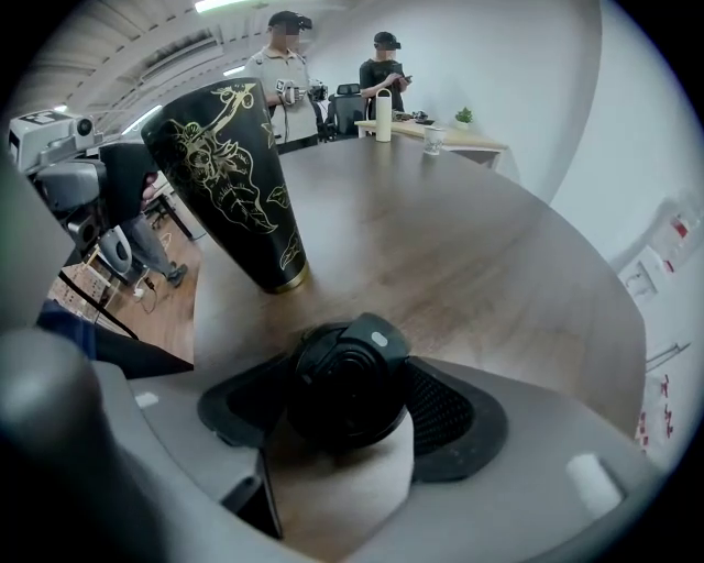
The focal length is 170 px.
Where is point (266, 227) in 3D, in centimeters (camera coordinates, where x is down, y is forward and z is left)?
(-3.7, 11.8, 6.6)

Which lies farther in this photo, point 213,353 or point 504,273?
point 504,273

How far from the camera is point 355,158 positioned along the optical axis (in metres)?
0.412

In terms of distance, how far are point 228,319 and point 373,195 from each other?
0.282 m

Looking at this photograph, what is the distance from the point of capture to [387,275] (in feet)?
0.552

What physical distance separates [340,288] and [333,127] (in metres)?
2.701

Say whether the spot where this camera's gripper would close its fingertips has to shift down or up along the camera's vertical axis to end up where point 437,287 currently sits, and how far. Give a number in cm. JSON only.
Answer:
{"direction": "up", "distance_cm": 4.0}

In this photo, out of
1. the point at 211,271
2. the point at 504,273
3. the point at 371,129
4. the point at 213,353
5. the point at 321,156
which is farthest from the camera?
the point at 371,129

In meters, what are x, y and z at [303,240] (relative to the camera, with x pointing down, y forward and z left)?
(-0.046, 0.212, 0.063)

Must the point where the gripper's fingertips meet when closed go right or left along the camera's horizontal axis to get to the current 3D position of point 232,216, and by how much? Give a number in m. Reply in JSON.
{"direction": "left", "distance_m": 0.076}

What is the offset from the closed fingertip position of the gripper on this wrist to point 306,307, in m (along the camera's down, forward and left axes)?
(-0.022, 0.046, 0.035)

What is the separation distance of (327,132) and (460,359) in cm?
280.7

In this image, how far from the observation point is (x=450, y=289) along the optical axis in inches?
5.98

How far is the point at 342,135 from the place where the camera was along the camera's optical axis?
189.6 cm

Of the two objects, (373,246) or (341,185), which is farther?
(341,185)

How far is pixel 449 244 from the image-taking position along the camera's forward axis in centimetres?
18.9

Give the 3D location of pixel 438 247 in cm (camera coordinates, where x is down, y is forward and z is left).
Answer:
(-3.3, 18.7, -10.7)

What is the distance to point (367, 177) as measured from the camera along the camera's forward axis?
0.325 metres

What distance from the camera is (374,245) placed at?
195mm

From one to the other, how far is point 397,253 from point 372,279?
0.048m

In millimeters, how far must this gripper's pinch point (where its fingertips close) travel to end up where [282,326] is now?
67

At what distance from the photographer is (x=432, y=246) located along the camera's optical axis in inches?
7.43

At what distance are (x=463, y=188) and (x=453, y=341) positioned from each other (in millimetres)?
327

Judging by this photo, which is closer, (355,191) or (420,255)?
(420,255)

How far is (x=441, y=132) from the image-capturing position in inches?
14.86

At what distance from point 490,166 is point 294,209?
180.9 centimetres

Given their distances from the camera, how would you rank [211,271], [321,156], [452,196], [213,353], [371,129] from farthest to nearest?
[371,129] → [321,156] → [452,196] → [211,271] → [213,353]
